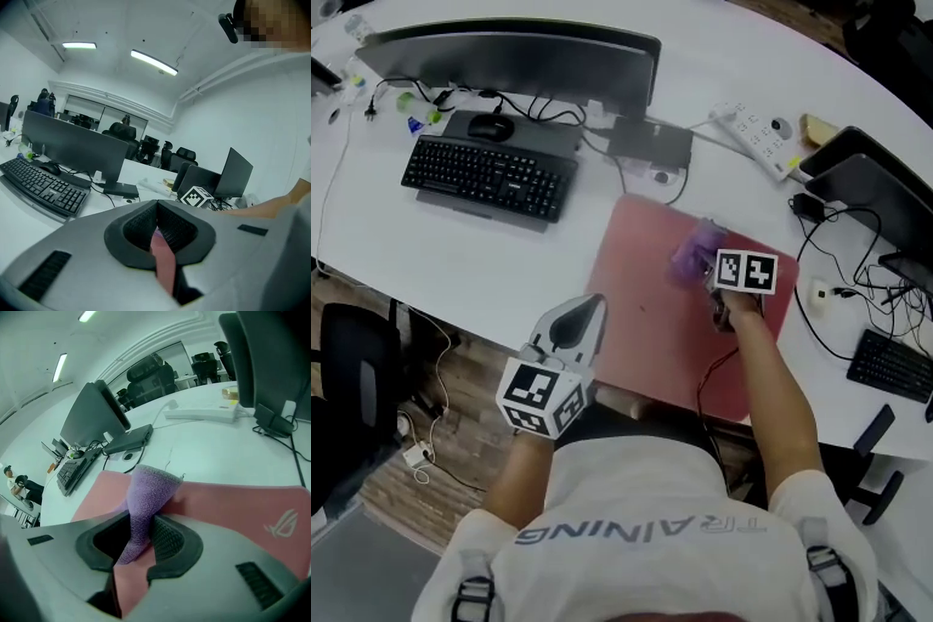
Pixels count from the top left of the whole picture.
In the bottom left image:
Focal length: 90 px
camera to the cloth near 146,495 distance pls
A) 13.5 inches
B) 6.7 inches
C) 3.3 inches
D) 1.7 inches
C) 3.3 inches
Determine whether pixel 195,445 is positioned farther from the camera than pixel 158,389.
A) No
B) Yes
A) No
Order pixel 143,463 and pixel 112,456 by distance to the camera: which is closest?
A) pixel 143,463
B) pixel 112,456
A) pixel 143,463
